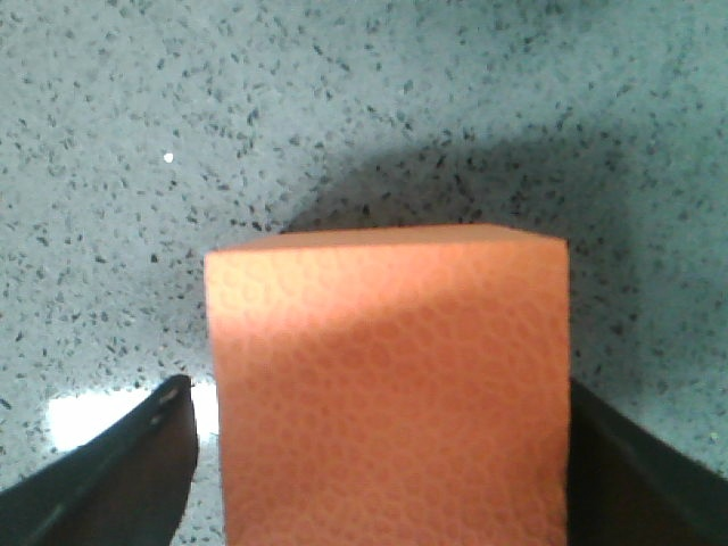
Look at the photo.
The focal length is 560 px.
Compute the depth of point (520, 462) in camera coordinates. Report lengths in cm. ~9.5 centimeters
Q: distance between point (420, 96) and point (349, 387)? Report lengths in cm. ~8.9 centimeters
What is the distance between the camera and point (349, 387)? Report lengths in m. ~0.094 meters
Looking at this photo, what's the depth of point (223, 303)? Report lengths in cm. ~9.3 centimeters
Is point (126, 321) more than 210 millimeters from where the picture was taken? No
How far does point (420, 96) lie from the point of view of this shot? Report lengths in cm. ~15.2 centimeters
